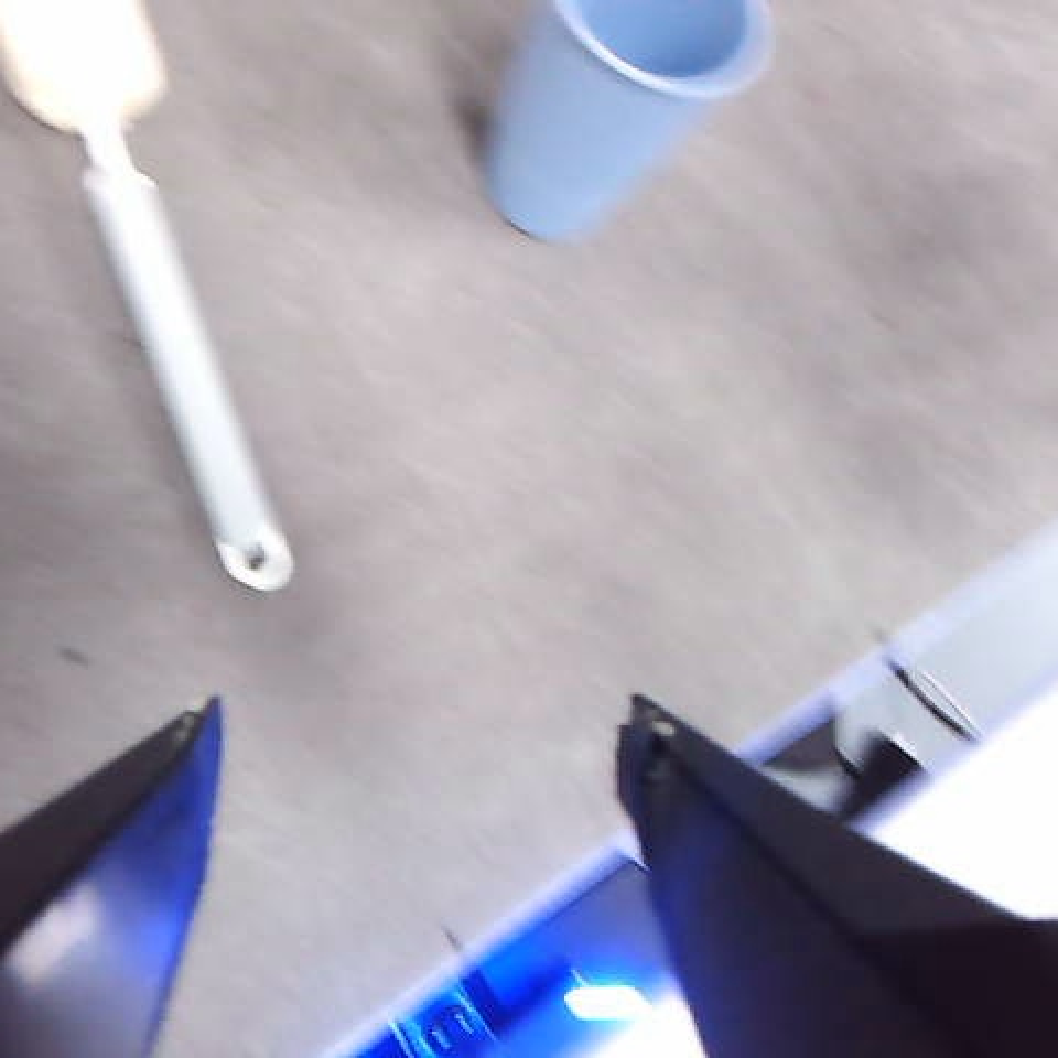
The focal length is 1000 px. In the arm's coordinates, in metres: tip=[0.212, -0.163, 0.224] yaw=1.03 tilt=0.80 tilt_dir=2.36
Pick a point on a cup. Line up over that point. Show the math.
Cup: pixel (616, 100)
Going straight down, the gripper lands at: (269, 874)
Error right in the image ≈ 0.100 m
Error up in the image ≈ 0.254 m
Image right, in the arm's axes = (cos(yaw), sin(yaw)) = (cos(1.03), sin(1.03)) = (0.515, 0.857)
Image up, in the arm's axes = (-sin(yaw), cos(yaw)) = (-0.857, 0.515)
Move = error right × image right + error up × image up = 0.100 × (0.515, 0.857) + 0.254 × (-0.857, 0.515) = (-0.166, 0.217) m
Goal = tip + move = (0.212, -0.163) + (-0.166, 0.217) = (0.046, 0.054) m
Distance to move = √((-0.166)² + 0.217²) = 0.273 m
Lined up before the move (within 0.02 m)? 0.273 ≥ 0.02, so no
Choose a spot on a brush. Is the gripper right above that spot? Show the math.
Brush: pixel (168, 309)
Going straight down, the gripper lands at: (269, 874)
Error right in the image ≈ -0.049 m
Error up in the image ≈ 0.191 m
Image right, in the arm's axes = (cos(yaw), sin(yaw)) = (cos(1.03), sin(1.03)) = (0.515, 0.857)
Image up, in the arm's axes = (-sin(yaw), cos(yaw)) = (-0.857, 0.515)
Move = error right × image right + error up × image up = -0.049 × (0.515, 0.857) + 0.191 × (-0.857, 0.515) = (-0.189, 0.056) m
Goal = tip + move = (0.212, -0.163) + (-0.189, 0.056) = (0.023, -0.107) m
Distance to move = √((-0.189)² + 0.056²) = 0.197 m
Lined up (within 0.02 m)? 0.197 ≥ 0.02, so no
